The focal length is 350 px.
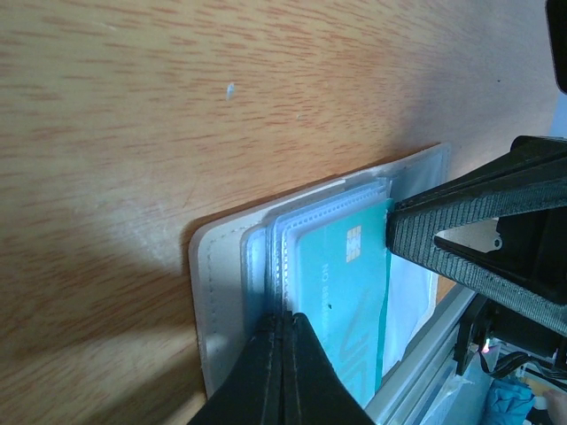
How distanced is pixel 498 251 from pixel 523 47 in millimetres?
215

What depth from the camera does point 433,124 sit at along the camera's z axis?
0.17 meters

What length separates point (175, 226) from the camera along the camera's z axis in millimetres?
72

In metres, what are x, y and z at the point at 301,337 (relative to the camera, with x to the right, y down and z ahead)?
(0.005, 0.029, 0.077)

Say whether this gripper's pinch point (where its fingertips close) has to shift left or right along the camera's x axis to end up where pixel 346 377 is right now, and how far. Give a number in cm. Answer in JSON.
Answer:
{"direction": "right", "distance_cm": 2.4}

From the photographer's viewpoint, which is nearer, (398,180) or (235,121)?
(235,121)

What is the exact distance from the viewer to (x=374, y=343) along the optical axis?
0.14 metres

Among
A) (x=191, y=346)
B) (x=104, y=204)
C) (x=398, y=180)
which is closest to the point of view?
(x=104, y=204)

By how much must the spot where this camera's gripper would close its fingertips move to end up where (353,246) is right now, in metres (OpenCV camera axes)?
(0.023, -0.022, 0.019)

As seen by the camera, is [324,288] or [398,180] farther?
[398,180]

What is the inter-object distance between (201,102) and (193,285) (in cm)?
4.0

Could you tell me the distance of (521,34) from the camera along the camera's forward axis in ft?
0.84

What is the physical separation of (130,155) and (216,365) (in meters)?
0.06

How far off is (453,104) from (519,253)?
8.4cm

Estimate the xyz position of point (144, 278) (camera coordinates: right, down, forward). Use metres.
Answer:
(-0.027, 0.014, 0.069)

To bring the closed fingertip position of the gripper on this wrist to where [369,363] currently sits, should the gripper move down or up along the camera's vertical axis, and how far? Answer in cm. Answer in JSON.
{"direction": "down", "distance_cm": 2.9}

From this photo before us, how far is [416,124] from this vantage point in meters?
0.15

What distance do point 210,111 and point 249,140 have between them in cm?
1.3

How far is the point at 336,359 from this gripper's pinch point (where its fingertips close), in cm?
3.6

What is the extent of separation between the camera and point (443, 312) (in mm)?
296

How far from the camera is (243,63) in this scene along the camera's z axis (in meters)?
0.07

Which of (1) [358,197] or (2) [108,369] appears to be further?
(1) [358,197]

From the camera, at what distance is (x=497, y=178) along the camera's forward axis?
4.79 inches

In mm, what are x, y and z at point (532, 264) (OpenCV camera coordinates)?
(97, 21, 133)

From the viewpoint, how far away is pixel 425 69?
0.14 meters

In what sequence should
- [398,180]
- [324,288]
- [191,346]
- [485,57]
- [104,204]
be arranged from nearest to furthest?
[104,204], [191,346], [324,288], [398,180], [485,57]
